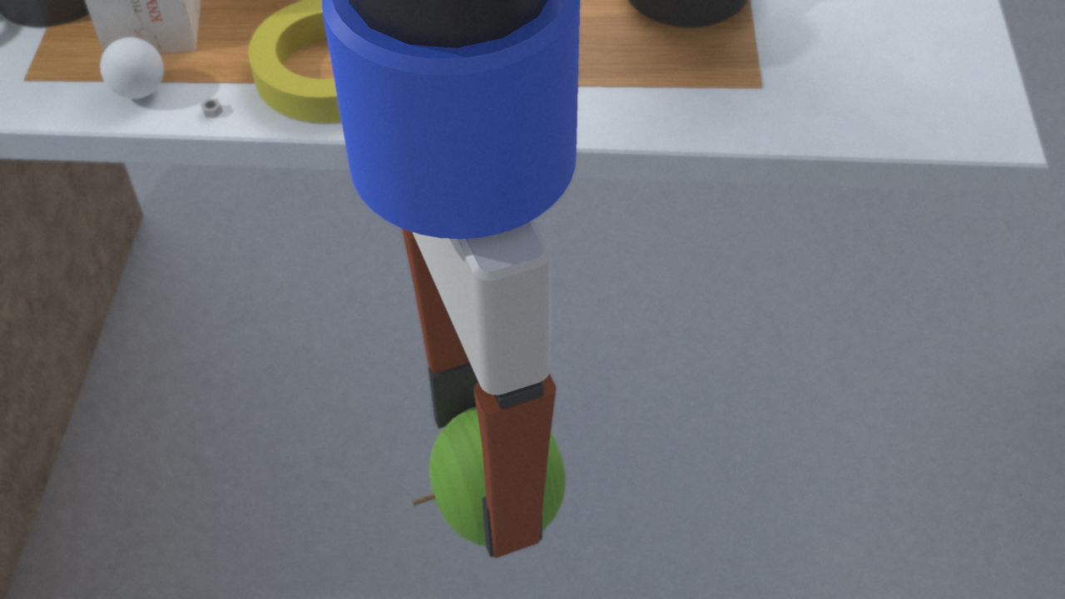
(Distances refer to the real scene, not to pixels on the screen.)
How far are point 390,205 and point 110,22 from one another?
613mm

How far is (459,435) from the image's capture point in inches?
20.60

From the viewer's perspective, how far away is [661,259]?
203.5cm

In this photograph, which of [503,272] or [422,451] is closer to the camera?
[503,272]

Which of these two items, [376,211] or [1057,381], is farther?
[1057,381]

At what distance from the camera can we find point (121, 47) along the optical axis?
857 mm

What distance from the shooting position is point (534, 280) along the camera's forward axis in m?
0.372

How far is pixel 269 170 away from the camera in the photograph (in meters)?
2.180

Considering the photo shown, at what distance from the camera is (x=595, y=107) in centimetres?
87.7

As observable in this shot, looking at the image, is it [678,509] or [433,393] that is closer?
[433,393]

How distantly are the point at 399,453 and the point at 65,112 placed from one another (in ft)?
3.269

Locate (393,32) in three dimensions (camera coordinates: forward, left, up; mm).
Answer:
(324, 36, 70)

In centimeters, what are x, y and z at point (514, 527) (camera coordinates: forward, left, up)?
(49.5, 0.7, -9.1)

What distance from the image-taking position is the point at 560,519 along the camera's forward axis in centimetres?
172.7

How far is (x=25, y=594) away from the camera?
65.50 inches

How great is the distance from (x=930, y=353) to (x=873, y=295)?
0.135 metres

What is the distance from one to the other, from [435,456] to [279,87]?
41.3 cm

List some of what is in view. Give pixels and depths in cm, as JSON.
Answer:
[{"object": "ball", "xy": [131, 67], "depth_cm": 85.6}]
